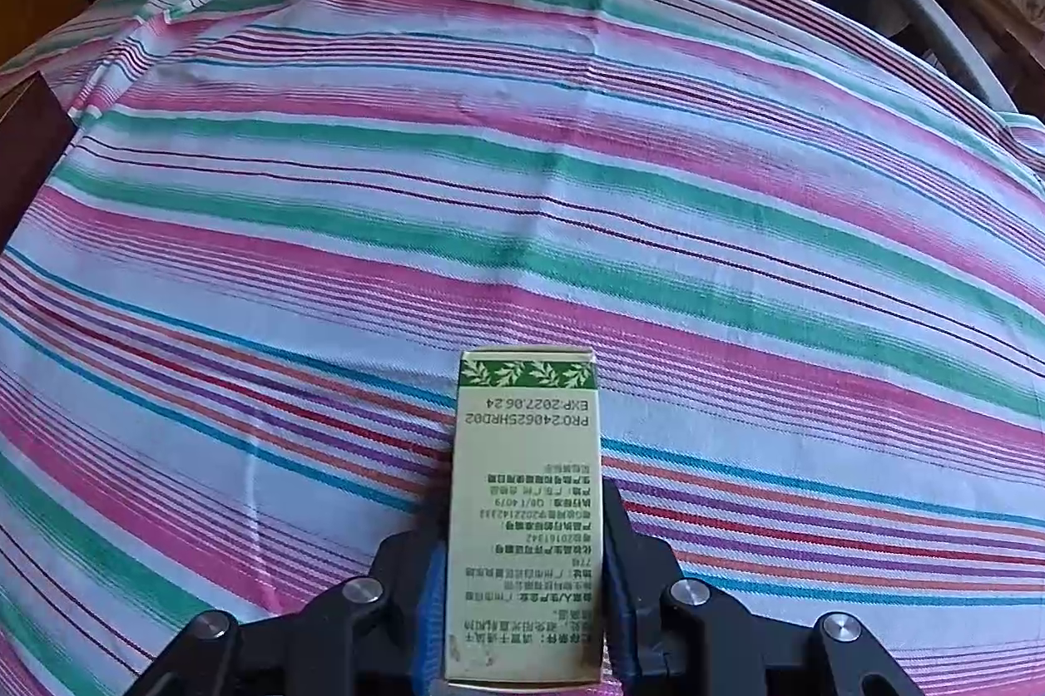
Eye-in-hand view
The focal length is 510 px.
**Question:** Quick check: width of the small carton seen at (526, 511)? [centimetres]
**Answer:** ~3.0 centimeters

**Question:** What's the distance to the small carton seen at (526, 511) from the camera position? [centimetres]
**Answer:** ~9.7 centimeters

